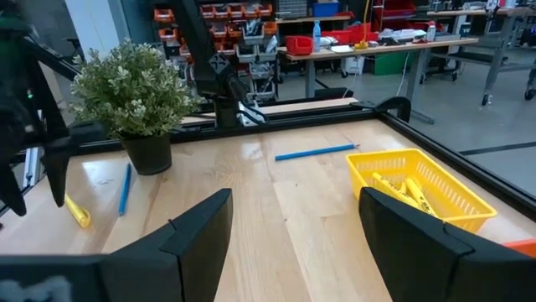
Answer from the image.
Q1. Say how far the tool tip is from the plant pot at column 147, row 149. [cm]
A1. ~40.9cm

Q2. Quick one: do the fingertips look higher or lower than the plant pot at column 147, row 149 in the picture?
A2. lower

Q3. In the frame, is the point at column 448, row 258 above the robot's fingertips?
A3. no

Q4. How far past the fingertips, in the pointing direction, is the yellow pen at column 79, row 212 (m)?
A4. ~0.239m

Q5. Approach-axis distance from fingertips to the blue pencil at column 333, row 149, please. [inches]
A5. ~16.0in

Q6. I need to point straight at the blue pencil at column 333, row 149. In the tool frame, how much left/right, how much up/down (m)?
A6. right by 0.116m; down by 0.129m

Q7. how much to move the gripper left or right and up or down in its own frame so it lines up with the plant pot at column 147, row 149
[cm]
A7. left by 21.8cm; down by 10.2cm

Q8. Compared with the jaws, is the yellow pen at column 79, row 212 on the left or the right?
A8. left

